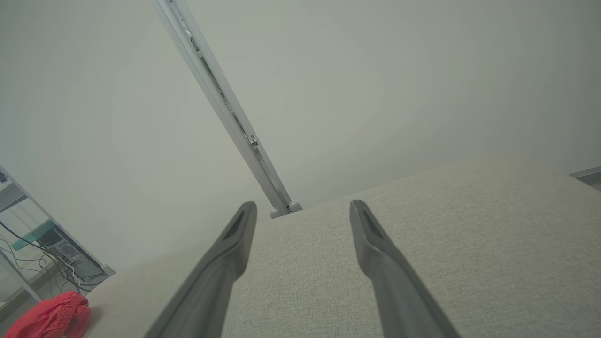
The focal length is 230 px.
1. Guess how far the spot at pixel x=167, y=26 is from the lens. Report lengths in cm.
56.8 cm.
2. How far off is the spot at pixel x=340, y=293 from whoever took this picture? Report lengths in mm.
272 mm.
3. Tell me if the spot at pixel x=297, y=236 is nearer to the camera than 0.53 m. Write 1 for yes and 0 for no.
1
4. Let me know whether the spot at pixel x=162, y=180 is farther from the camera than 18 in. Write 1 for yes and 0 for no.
1
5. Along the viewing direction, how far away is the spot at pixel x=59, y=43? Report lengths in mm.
605 mm.
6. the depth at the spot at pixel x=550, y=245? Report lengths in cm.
22.0 cm.
